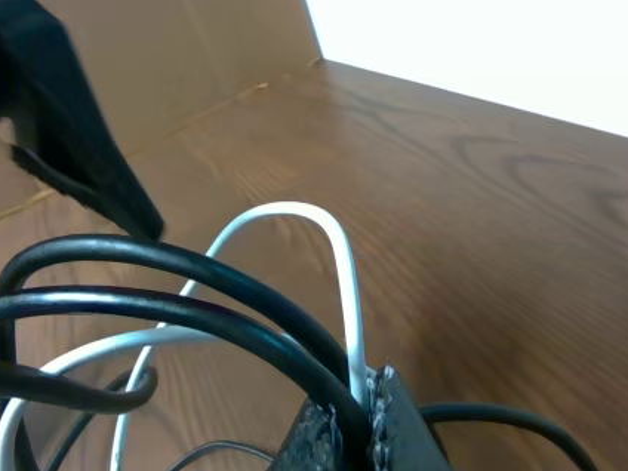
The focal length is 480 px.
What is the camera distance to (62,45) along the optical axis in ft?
0.539

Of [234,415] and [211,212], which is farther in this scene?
[211,212]

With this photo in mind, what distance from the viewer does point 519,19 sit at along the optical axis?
546mm

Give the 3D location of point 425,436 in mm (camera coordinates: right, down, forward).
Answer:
(16, 28, 65)

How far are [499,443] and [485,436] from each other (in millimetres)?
10

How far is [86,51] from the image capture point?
2.719 feet

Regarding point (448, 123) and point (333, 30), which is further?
point (333, 30)

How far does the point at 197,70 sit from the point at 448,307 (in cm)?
71.9

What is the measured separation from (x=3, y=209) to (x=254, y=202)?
0.514 m

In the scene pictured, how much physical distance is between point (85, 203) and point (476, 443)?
0.270 metres

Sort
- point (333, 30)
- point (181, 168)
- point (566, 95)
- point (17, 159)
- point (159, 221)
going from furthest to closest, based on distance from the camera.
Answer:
point (333, 30) > point (181, 168) > point (566, 95) > point (17, 159) > point (159, 221)

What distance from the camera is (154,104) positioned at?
914 mm

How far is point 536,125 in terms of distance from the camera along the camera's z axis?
57.3cm

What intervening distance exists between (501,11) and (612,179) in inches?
9.86

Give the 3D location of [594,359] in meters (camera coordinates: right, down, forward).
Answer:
(0.197, 0.087, 0.322)

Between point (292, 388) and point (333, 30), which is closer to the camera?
point (292, 388)

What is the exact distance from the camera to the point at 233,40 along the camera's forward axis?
0.927m

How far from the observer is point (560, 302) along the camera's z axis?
1.205 ft

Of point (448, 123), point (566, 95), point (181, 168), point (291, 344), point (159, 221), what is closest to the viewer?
point (291, 344)

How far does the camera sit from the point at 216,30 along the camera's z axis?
905 mm

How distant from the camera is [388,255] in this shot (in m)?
0.477

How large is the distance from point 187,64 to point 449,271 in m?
0.691

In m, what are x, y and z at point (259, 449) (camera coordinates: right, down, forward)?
(-0.039, 0.159, 0.357)
